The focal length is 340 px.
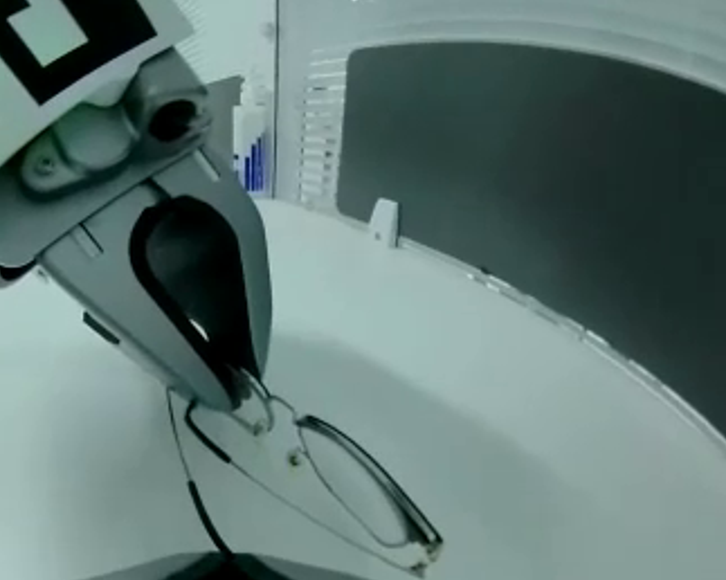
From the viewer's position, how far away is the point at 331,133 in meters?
0.56

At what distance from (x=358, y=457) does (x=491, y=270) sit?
30.3 centimetres

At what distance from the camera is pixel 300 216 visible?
58.7cm

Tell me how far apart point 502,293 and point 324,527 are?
34.1 centimetres

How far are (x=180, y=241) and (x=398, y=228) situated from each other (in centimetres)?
37.2

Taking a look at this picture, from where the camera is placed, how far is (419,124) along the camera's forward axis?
0.43 meters

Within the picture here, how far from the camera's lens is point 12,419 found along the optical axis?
114 millimetres

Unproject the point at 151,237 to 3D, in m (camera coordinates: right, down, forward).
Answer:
(-0.089, -0.028, 0.131)

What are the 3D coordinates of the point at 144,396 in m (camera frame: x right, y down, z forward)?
(-0.123, 0.058, 0.159)

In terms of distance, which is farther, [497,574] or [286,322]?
[286,322]

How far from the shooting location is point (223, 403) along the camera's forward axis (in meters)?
0.13

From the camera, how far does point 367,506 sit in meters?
0.14

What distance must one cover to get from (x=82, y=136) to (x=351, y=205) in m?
0.47

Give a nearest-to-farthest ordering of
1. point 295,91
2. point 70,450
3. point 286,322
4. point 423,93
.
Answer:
point 70,450 < point 286,322 < point 423,93 < point 295,91

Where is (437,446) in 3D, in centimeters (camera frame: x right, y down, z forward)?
(4.4, 8.2, 18.0)

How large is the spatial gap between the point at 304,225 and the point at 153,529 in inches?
19.08

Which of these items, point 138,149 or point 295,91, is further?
point 295,91

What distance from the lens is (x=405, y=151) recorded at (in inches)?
17.86

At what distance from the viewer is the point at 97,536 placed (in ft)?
0.27

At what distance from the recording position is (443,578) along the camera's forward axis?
0.11 meters

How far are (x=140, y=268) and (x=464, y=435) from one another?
18.9cm

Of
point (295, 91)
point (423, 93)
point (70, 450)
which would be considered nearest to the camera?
point (70, 450)

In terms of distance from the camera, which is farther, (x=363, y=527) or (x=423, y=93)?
(x=423, y=93)
